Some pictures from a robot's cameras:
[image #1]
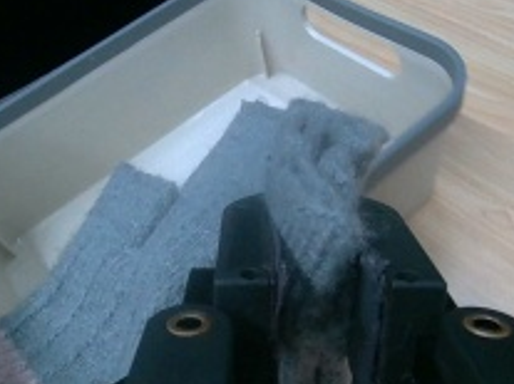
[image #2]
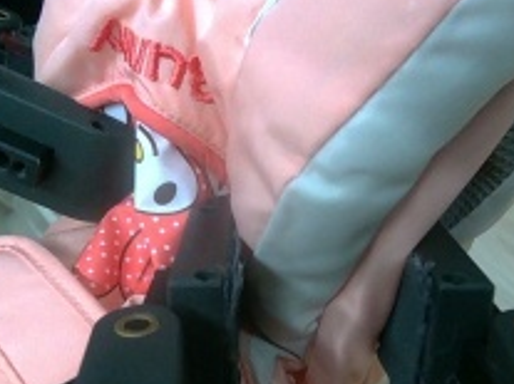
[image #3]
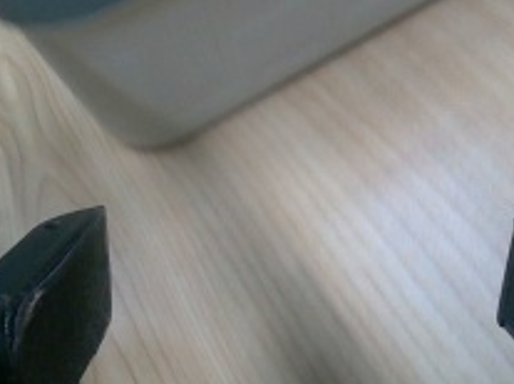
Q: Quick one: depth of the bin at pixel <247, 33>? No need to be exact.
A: The camera sees the bin at pixel <247, 33> at a depth of 193 mm.
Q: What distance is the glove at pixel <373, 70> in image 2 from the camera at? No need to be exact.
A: The estimated depth of the glove at pixel <373, 70> in image 2 from the camera is 65 mm.
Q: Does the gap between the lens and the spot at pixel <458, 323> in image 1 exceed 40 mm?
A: yes
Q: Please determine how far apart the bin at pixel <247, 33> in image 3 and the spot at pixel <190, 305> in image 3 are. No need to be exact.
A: Between the bin at pixel <247, 33> in image 3 and the spot at pixel <190, 305> in image 3, the distance is 98 mm.
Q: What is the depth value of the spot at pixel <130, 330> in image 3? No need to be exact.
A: The spot at pixel <130, 330> in image 3 has a depth from the camera of 184 mm.
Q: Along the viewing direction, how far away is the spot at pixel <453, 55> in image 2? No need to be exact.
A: Seen from the camera, the spot at pixel <453, 55> in image 2 lies at a depth of 61 mm.
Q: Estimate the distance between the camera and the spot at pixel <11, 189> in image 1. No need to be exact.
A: The spot at pixel <11, 189> in image 1 has a depth from the camera of 344 mm.
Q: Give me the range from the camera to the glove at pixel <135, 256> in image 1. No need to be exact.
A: The depth of the glove at pixel <135, 256> in image 1 is 152 mm.
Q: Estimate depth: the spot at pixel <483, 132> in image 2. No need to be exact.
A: From where the picture was taken, the spot at pixel <483, 132> in image 2 is about 77 mm away.
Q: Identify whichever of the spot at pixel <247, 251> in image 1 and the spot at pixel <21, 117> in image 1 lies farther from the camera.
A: Out of the spot at pixel <247, 251> in image 1 and the spot at pixel <21, 117> in image 1, the one further from the camera is the spot at pixel <21, 117> in image 1.
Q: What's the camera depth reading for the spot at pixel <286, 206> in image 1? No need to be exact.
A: The spot at pixel <286, 206> in image 1 lies at roughly 109 mm from the camera.
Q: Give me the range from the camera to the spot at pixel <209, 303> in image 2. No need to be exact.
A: Relative to the camera, the spot at pixel <209, 303> in image 2 sits at a depth of 69 mm.
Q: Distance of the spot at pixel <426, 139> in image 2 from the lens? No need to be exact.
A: The camera is separated from the spot at pixel <426, 139> in image 2 by 67 mm.
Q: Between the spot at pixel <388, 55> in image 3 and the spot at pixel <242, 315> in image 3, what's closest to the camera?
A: Between the spot at pixel <388, 55> in image 3 and the spot at pixel <242, 315> in image 3, the one more in the foreground is the spot at pixel <242, 315> in image 3.
